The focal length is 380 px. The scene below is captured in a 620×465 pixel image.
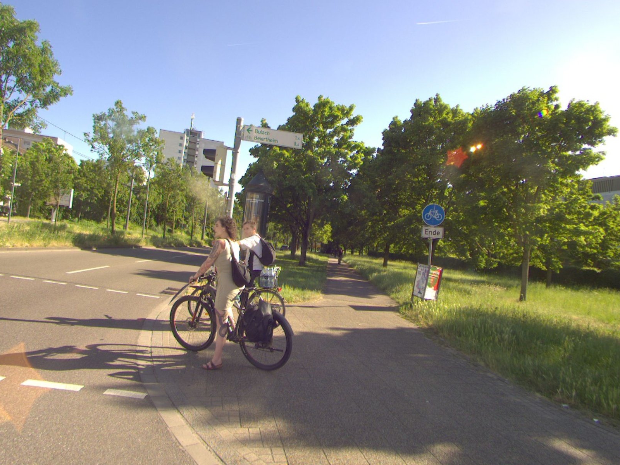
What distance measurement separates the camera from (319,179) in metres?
24.0

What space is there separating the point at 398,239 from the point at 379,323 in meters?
19.8

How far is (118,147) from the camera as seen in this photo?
22.5 meters

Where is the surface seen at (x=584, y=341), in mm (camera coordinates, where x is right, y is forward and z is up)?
(5126, 7361, -1975)

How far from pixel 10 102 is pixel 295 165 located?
1378cm

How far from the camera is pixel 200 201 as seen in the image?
4380 cm

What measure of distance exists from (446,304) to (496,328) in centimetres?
265

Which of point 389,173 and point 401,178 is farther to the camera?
point 389,173

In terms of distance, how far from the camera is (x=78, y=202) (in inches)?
2508

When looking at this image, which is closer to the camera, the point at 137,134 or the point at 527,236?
the point at 527,236

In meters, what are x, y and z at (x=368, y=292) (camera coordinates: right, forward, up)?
(2.08, 13.82, -2.07)

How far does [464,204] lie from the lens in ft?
65.0

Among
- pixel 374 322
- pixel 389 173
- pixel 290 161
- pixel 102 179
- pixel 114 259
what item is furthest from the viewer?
pixel 102 179

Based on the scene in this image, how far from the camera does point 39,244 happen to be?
14882mm

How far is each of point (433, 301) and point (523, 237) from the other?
34.2ft

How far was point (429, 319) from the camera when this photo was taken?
8895mm

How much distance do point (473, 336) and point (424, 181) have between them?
23.7 metres

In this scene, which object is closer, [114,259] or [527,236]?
[114,259]

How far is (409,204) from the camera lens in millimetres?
28830

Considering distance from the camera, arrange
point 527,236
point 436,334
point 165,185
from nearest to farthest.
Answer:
point 436,334
point 527,236
point 165,185

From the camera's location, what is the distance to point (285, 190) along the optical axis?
2342 cm

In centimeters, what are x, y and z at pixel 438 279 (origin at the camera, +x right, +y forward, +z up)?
(352, 1062, -125)

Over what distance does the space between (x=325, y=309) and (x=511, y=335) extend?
3936mm
